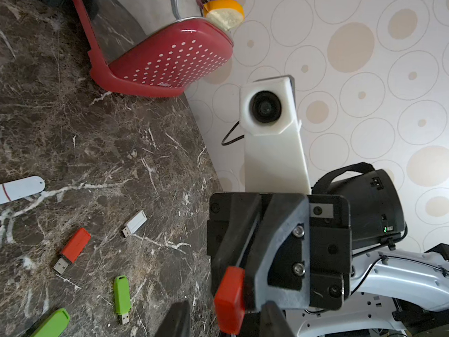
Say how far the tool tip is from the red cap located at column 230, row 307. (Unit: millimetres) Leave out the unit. 9
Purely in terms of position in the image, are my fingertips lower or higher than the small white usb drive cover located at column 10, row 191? Lower.
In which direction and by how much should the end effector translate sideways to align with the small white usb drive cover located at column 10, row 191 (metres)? 0.209 to the left
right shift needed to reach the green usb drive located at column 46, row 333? No.
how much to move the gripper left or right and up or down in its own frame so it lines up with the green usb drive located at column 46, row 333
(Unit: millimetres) 169 to the left; 145 down
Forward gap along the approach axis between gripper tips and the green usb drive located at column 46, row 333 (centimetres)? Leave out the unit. 8.5
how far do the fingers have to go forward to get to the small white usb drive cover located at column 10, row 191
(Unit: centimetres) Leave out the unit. 14.7
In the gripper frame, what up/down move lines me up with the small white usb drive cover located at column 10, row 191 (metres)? 0.034 down
